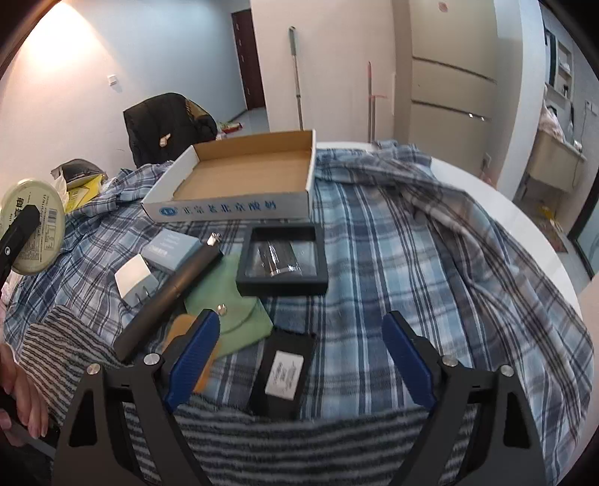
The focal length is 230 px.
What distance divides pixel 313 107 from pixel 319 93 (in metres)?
0.120

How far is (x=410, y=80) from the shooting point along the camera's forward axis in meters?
0.841

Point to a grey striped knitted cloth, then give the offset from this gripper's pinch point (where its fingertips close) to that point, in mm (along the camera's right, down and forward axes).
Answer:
[285, 445], offset (-9, 76, -32)

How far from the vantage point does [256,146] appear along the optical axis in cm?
38.2

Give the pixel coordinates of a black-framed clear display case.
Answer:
(282,261)

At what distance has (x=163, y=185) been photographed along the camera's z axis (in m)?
0.317

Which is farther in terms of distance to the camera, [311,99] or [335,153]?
[311,99]

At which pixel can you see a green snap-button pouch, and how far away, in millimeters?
(228, 310), 188 millimeters

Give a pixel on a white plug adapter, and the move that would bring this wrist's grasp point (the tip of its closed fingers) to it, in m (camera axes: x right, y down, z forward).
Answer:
(134, 281), offset (-0.176, -0.003, 0.069)

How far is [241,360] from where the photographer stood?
0.162 meters

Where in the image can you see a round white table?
[504,211]

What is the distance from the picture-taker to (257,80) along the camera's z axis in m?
3.335

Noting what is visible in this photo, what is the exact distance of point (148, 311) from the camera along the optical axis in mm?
171

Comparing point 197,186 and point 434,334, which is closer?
point 434,334

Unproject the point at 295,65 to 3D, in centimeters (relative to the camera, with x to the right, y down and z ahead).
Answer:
(-1.8, -126.7, 120.2)

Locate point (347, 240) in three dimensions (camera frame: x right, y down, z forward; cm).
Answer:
(5.0, -0.9, 23.3)

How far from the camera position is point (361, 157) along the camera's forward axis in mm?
317

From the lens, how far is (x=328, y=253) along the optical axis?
0.230 metres

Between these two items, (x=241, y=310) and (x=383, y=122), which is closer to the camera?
(x=241, y=310)

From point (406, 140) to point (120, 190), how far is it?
134.4cm

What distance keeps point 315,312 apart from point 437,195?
18.9cm

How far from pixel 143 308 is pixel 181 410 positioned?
0.337 feet

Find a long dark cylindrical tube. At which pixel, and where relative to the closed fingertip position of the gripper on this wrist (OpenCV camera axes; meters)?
(169, 295), offset (-0.118, 0.005, 0.053)
